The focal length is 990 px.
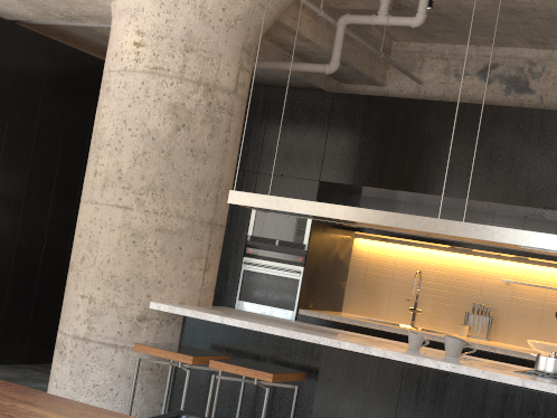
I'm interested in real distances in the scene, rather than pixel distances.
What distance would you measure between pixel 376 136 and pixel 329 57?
89cm

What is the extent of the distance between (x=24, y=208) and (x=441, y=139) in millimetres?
3825

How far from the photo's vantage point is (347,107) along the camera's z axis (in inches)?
366

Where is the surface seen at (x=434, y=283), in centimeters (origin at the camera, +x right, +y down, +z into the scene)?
(154, 73, 973)

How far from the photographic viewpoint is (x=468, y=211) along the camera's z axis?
31.7ft

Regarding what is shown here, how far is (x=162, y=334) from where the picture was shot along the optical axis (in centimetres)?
690

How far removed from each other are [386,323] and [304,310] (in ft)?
3.05

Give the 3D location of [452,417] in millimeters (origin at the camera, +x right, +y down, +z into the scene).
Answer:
(1002, 1202, 5659)

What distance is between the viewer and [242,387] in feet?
21.1

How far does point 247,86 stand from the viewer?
7.38 m

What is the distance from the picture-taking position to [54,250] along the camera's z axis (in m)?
9.51

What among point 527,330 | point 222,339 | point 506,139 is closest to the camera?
point 222,339

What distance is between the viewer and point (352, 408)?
5952mm

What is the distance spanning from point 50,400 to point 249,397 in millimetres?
3302

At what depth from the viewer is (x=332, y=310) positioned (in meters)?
9.96

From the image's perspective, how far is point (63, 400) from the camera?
11.5 ft

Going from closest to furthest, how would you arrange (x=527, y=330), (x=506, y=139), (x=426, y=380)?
(x=426, y=380) → (x=506, y=139) → (x=527, y=330)

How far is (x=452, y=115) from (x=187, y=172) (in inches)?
115

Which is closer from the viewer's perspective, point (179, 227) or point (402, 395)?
point (402, 395)

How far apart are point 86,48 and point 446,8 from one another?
12.2 feet

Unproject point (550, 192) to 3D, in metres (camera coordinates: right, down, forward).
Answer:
(2.29, -0.14, 8.31)

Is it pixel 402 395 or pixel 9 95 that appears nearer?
pixel 402 395
